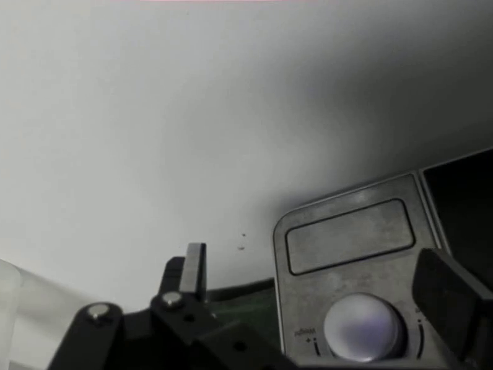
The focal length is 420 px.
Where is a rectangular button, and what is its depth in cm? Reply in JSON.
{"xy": [366, 233], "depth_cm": 20.4}
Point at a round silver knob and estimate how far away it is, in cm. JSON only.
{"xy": [363, 326], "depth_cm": 17.3}
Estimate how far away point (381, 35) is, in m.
0.159
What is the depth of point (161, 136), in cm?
20.2
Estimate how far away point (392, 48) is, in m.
0.164
